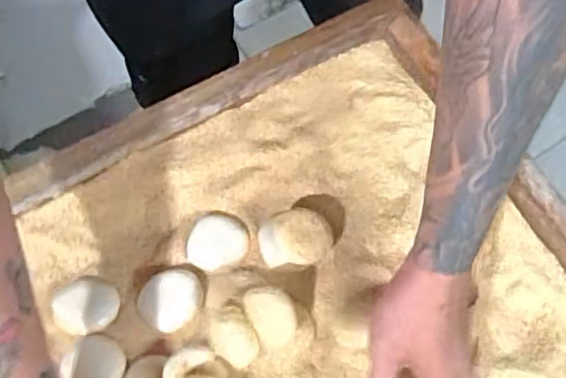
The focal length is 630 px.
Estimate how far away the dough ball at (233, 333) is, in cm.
49.4
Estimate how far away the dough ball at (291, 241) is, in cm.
55.9
